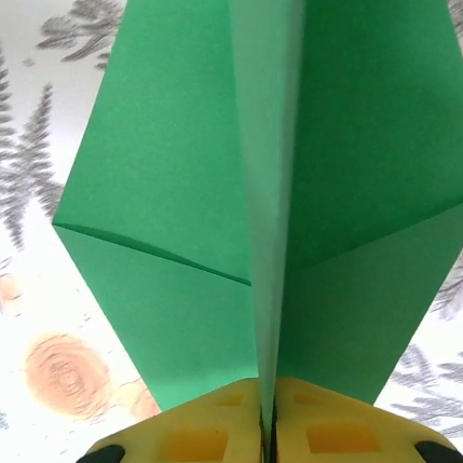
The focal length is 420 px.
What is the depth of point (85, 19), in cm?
13.9
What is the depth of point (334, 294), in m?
0.096
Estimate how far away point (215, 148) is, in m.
0.093
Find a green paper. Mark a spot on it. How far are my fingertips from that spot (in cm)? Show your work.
Where the fingertips would meet: at (267, 395), depth ≈ 9.3 cm
Green paper: at (195, 243), depth ≈ 9.7 cm
Forward = object depth - fingertip depth = 9.7 - 9.3 = 0.4 cm
Right of the fingertips ≈ -1.6 cm
Down from the fingertips ≈ -3.4 cm
Straight-line distance = √(forward² + right² + down²) = √(0.4² + (-1.6)² + (-3.4)²) = 3.8 cm
